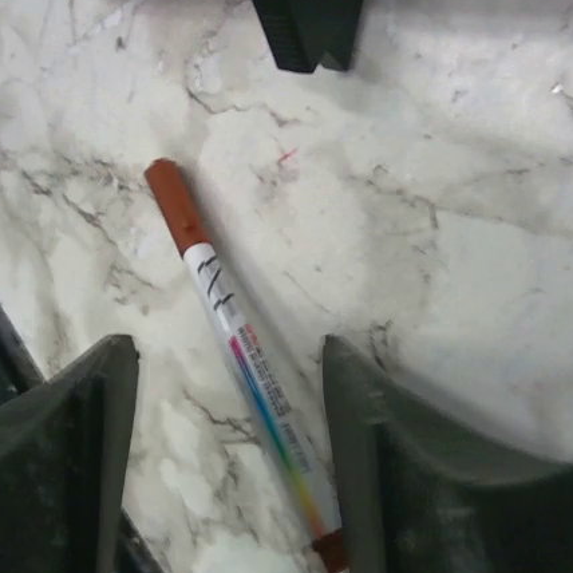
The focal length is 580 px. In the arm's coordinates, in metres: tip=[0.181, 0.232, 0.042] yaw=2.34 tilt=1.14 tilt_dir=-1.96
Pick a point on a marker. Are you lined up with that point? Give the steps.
Marker: at (232, 317)
Going straight down, the gripper lands at: (299, 346)
Gap right in the picture ≈ -0.021 m
Gap up in the picture ≈ 0.009 m
Picture right, in the arm's axes = (cos(yaw), sin(yaw)) = (cos(2.34), sin(2.34)) = (-0.696, 0.718)
Picture up, in the arm's axes = (-sin(yaw), cos(yaw)) = (-0.718, -0.696)
Move = gap right × picture right + gap up × picture up = -0.021 × (-0.696, 0.718) + 0.009 × (-0.718, -0.696) = (0.008, -0.021) m
Goal = tip + move = (0.181, 0.232) + (0.008, -0.021) = (0.189, 0.211) m
Distance to move = √(0.008² + (-0.021)²) = 0.022 m
Lined up (within 0.02 m)? 0.022 ≥ 0.02, so no
